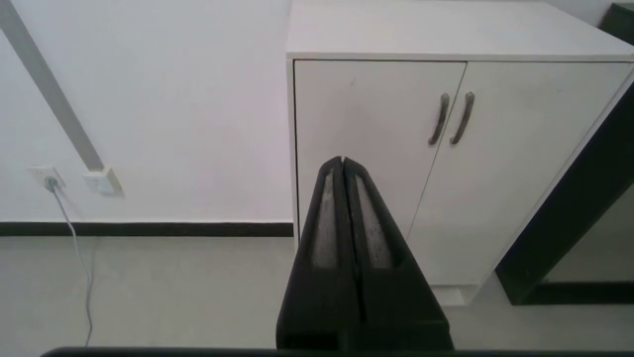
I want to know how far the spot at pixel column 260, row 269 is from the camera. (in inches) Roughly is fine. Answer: Approx. 46 in
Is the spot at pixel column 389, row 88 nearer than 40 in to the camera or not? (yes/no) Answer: Yes
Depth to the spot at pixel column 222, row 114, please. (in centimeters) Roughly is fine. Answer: Approx. 90 cm
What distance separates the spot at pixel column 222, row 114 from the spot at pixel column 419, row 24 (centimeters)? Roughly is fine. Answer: Approx. 56 cm
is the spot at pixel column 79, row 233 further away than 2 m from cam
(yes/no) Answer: No
